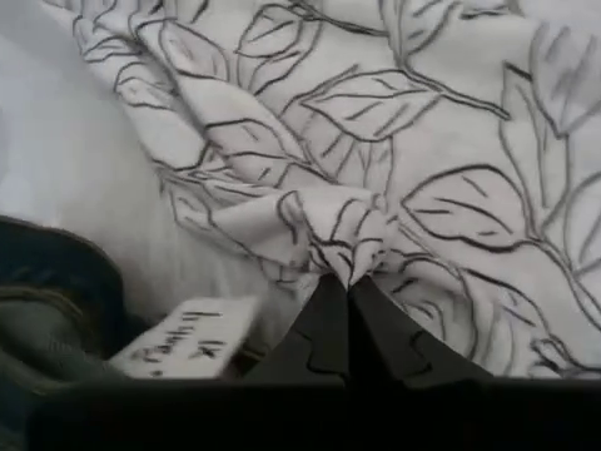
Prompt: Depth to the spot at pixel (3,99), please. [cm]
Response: 21.4 cm

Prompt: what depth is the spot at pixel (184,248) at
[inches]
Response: 6.9 in

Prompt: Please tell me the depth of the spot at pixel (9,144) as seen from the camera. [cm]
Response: 20.9 cm

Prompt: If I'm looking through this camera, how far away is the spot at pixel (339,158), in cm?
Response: 16.1 cm

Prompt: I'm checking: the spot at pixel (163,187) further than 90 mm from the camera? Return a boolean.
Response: true

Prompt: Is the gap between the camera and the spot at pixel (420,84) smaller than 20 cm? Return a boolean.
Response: true

